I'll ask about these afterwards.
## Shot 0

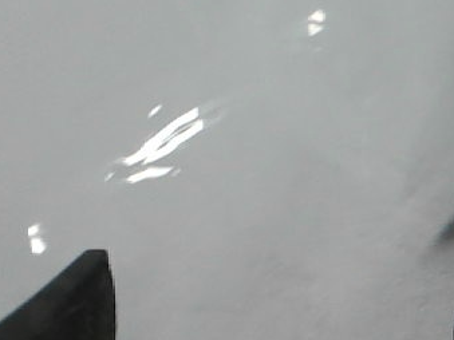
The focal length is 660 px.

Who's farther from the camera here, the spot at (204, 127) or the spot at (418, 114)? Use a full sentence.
Of the spot at (204, 127) and the spot at (418, 114), the camera is farther from the spot at (418, 114).
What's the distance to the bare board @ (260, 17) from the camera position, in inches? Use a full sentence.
Relative to the camera, the bare board @ (260, 17) sits at a depth of 8.9 in.
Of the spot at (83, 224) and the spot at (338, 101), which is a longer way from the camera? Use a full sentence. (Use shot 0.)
Depth comparison of the spot at (83, 224) and the spot at (338, 101): the farther is the spot at (338, 101).
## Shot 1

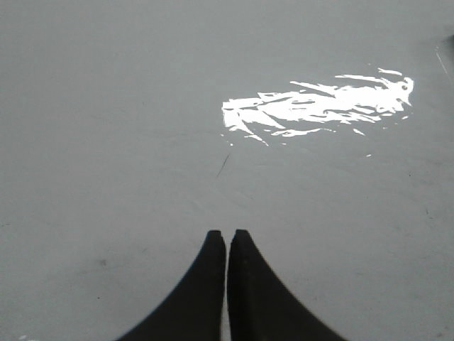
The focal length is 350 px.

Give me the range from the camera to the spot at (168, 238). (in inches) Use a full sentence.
The camera is separated from the spot at (168, 238) by 7.9 in.
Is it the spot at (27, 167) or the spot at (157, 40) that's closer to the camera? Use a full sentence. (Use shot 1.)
Between the spot at (157, 40) and the spot at (27, 167), the nearer to the camera turns out to be the spot at (27, 167).
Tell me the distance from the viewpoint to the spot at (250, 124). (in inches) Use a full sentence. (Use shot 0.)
From the lens, the spot at (250, 124) is about 8.8 in away.
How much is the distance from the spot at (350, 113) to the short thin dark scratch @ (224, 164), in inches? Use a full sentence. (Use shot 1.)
The vector from the spot at (350, 113) to the short thin dark scratch @ (224, 164) has a length of 3.6 in.
